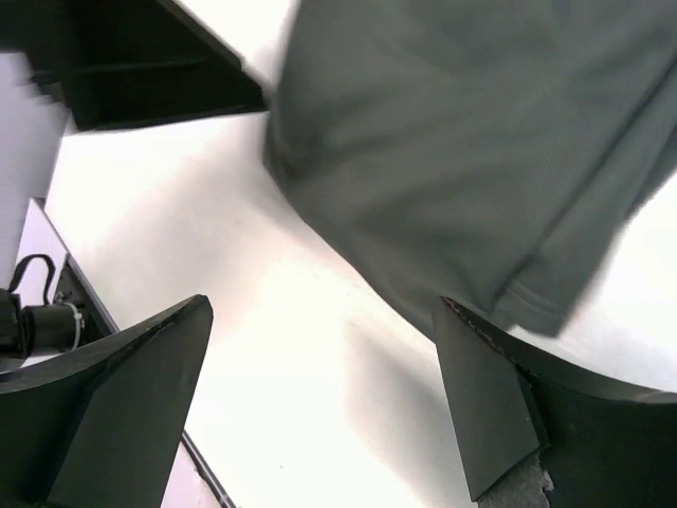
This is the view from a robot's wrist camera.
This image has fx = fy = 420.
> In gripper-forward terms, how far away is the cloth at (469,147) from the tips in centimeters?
12.1 cm
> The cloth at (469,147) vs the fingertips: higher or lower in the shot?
higher
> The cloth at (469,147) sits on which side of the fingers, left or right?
right
